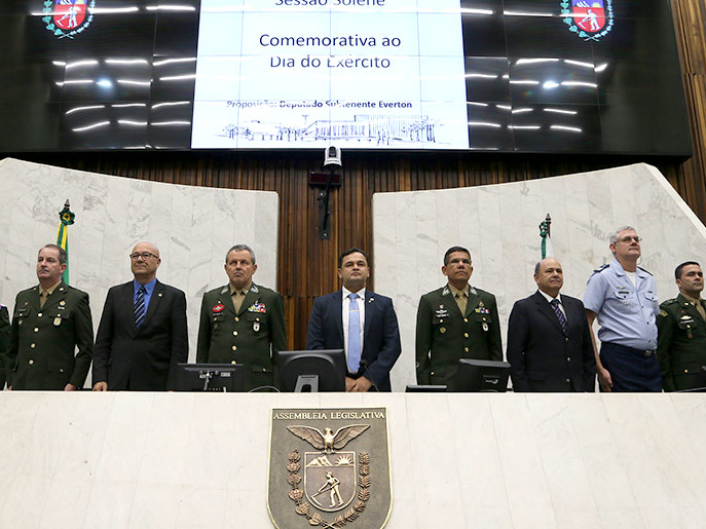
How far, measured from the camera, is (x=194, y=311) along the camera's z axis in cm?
530

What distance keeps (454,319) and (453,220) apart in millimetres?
2237

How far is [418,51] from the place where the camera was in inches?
235

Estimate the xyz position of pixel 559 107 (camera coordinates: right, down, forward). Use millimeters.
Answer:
(1659, -1265, 5904)

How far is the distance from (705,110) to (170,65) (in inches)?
177

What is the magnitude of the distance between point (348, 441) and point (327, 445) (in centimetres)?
7

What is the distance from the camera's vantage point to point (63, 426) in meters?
2.27

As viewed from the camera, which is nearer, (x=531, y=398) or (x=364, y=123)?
(x=531, y=398)

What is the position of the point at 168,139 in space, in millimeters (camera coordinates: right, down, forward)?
(-1465, -992, 5696)

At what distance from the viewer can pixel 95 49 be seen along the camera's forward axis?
5920 millimetres

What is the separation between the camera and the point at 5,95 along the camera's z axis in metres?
5.81

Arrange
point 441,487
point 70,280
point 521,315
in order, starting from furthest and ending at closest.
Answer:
point 70,280
point 521,315
point 441,487

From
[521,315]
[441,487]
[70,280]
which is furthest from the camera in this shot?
[70,280]

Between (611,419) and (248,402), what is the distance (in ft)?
3.82

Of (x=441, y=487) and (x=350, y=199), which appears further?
(x=350, y=199)

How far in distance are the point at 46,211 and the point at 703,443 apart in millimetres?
4529

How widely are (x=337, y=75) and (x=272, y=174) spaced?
0.96m

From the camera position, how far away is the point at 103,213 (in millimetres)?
5339

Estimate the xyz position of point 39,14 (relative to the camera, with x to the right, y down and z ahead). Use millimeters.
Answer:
(-2649, -2110, 6043)

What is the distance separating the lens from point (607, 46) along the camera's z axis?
610 centimetres

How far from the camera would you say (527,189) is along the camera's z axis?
5.52 meters

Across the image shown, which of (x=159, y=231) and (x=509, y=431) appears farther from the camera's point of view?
(x=159, y=231)

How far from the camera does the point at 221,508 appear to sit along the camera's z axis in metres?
2.08
